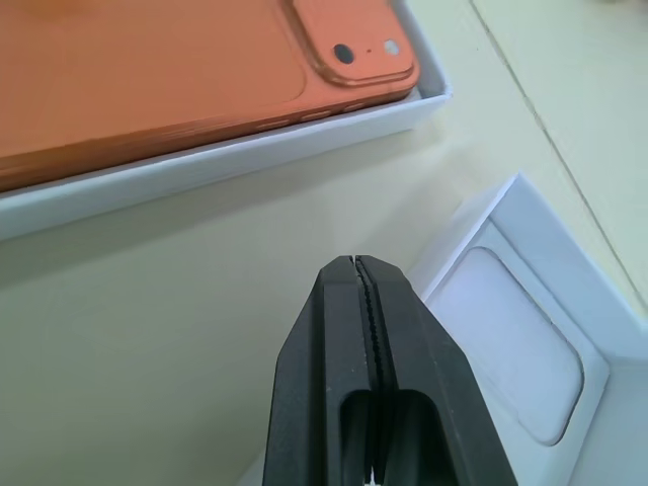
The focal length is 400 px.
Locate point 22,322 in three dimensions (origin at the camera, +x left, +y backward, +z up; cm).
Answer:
(6.9, -9.2, -1.9)

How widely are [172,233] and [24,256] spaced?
0.114 feet

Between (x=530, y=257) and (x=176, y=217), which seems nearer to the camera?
(x=176, y=217)

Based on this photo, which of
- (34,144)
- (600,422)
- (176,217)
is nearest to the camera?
(34,144)

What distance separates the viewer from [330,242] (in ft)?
0.43

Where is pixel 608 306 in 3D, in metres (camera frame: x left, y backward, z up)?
(-0.115, -0.157, -0.025)

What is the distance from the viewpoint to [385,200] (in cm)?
14.8

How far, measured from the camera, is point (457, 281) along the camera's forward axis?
147mm

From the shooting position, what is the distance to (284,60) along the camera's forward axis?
0.399 ft

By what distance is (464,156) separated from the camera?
0.17m

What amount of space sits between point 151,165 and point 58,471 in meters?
0.07

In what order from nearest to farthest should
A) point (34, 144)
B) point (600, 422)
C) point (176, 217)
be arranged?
1. point (34, 144)
2. point (176, 217)
3. point (600, 422)

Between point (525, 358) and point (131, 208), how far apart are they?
149 millimetres

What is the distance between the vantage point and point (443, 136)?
173 millimetres

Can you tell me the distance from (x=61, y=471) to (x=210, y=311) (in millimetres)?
47

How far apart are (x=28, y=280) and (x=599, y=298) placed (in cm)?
19.3

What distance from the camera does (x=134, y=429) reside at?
0.09m

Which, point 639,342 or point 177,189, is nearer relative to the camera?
point 177,189

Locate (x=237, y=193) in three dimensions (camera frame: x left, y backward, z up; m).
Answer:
(0.025, -0.123, 0.015)

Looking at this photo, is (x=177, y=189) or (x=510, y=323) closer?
(x=177, y=189)

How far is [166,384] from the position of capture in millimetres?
99

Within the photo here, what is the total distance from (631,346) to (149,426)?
0.588 ft

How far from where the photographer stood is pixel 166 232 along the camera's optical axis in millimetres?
111
